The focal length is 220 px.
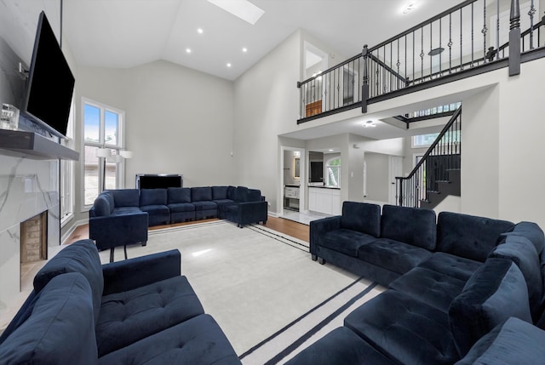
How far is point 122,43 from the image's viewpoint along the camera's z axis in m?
4.98

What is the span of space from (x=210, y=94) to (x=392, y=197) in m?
8.22

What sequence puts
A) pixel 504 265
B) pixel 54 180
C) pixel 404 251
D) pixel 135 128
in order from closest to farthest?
pixel 504 265 < pixel 404 251 < pixel 54 180 < pixel 135 128

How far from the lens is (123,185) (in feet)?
20.6

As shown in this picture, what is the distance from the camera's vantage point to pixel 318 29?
573 centimetres

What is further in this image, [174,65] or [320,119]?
[174,65]

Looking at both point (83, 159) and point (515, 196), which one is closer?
point (515, 196)

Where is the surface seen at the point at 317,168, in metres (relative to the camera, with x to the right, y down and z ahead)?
(1.71, -0.55, 8.23)

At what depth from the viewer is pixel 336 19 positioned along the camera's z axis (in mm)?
5379

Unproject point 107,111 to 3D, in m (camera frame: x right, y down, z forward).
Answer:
(-4.51, -1.96, 5.88)

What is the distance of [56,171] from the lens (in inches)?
129

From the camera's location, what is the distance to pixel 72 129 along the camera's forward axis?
4.60 metres

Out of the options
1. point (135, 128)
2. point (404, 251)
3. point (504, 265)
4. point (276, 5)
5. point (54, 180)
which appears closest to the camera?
point (504, 265)

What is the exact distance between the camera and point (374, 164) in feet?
29.9

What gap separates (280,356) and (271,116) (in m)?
6.17

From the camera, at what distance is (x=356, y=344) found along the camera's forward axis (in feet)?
3.60

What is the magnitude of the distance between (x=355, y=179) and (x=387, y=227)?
355cm

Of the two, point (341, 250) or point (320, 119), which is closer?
point (341, 250)

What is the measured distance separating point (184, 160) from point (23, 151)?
18.8ft

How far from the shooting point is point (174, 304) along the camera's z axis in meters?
1.41

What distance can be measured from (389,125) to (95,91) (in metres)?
7.38

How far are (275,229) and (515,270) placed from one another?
4146mm

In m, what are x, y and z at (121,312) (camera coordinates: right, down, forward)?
(-0.93, 0.81, 1.33)
